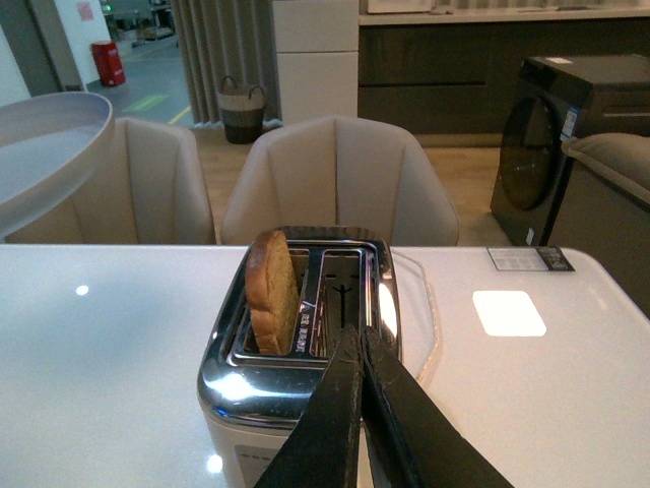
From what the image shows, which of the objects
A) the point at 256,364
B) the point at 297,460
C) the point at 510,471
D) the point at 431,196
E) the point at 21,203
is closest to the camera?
the point at 297,460

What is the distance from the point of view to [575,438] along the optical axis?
0.45m

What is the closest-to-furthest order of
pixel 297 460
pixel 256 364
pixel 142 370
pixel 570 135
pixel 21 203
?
pixel 297 460 → pixel 21 203 → pixel 256 364 → pixel 142 370 → pixel 570 135

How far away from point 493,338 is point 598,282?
25.3 centimetres

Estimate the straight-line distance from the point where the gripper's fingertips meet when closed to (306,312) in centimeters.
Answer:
24.2

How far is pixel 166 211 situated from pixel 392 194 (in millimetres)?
526

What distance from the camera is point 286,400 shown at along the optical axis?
0.27 meters

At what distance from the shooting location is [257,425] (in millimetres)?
265

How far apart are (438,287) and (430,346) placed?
137 millimetres

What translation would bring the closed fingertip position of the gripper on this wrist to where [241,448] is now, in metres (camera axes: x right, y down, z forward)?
(-0.066, 0.117, 0.179)

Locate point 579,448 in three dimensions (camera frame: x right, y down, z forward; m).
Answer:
(0.278, 0.219, 0.438)

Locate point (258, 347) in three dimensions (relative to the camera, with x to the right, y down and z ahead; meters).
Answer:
(-0.055, 0.081, 0.332)

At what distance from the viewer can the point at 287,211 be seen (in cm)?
91.2

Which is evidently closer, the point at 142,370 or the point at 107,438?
the point at 107,438

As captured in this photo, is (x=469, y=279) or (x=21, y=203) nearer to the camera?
(x=21, y=203)

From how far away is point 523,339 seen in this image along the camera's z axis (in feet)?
1.86

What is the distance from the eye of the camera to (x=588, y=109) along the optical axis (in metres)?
1.50

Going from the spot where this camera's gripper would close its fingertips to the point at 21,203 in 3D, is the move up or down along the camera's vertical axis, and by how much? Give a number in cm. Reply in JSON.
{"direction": "up", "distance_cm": 4.6}

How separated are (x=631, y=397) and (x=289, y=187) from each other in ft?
2.27

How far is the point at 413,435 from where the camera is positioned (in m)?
0.07

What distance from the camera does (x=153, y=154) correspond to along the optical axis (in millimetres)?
924

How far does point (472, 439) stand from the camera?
445 mm

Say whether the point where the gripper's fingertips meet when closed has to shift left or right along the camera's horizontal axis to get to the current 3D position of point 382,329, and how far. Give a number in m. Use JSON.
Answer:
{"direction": "right", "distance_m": 0.038}

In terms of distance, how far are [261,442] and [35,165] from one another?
0.27m

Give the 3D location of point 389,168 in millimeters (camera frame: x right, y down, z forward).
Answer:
(142, -177, 894)

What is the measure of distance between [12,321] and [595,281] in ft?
3.07
